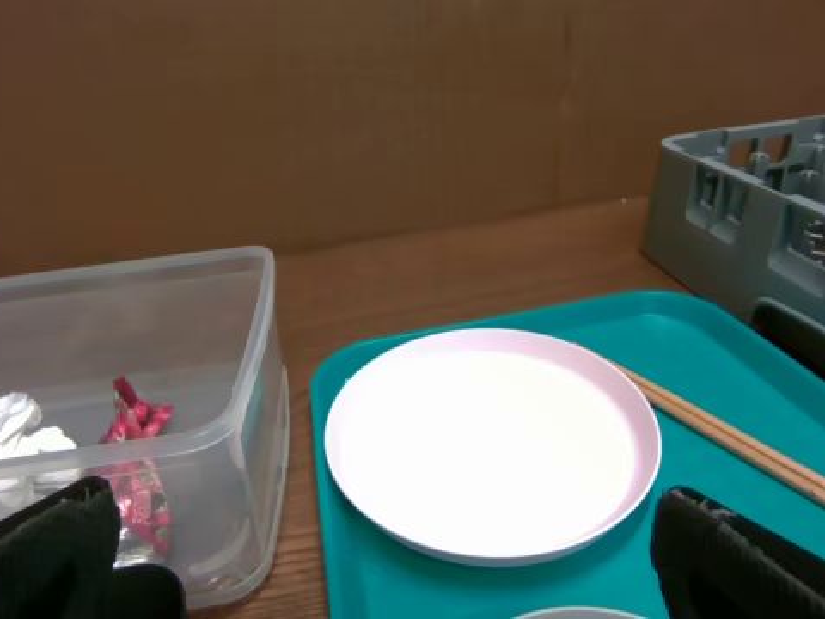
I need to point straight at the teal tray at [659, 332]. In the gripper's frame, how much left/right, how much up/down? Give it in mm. 202 millimetres right and 125 millimetres down
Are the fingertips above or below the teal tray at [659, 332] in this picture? below
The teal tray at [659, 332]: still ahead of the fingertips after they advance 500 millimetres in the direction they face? no
